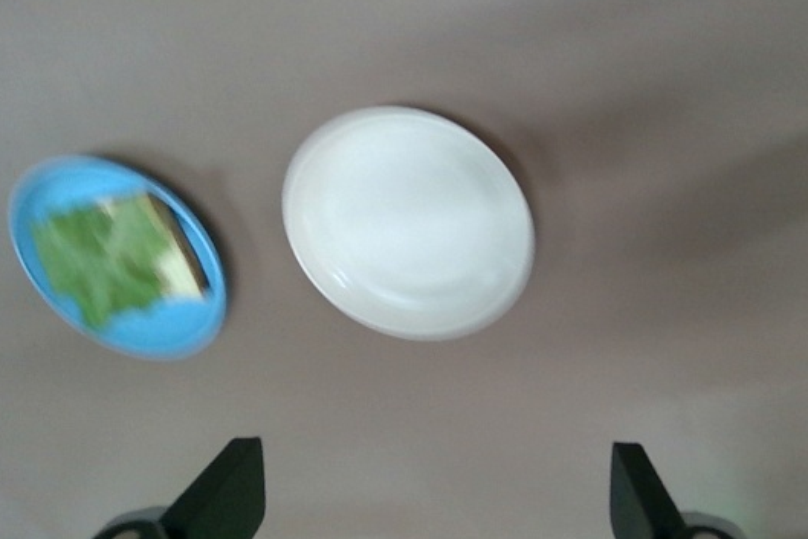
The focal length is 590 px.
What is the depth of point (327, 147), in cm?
45.4
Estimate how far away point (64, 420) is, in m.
0.68
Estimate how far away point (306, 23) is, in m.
0.42
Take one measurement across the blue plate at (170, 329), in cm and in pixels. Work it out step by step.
Physical span ≈ 20.6 cm
Opposite edges: (32, 169), (207, 344)
Span in pixels = √((207 - 32)² + (344 - 169)²) = 247 px
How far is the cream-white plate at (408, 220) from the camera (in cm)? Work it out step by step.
Physical span ≈ 20.9 cm
Opposite edges: (316, 131), (500, 315)
Span in pixels = √((500 - 316)² + (315 - 131)²) = 260 px
Distance from the camera = focal length · physical span / span in pixels = 590 · 20.9 / 260 = 47.4 cm
